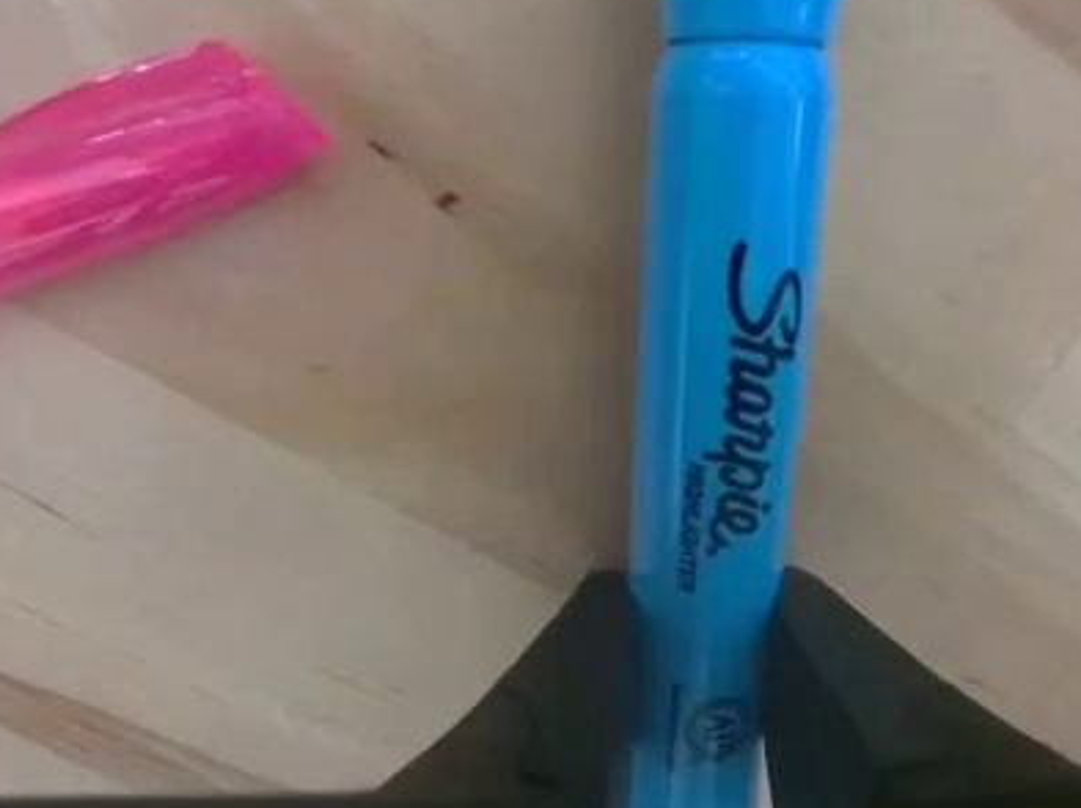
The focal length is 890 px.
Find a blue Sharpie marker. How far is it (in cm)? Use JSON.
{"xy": [708, 372], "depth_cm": 8.5}
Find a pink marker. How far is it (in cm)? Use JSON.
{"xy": [4, 193], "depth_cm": 8.7}
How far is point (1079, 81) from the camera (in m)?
0.094
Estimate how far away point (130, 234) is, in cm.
9.0
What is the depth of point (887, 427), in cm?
10.6
